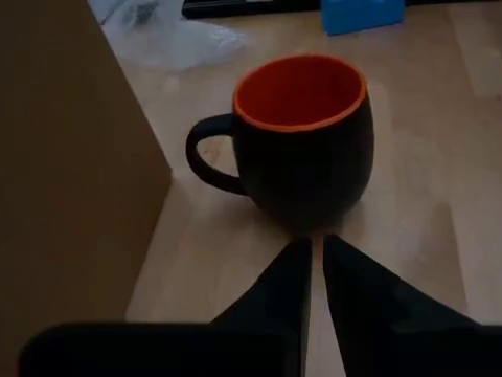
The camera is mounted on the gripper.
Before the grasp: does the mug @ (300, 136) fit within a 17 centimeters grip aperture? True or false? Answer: True.
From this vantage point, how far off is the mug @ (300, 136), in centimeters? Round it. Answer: 19
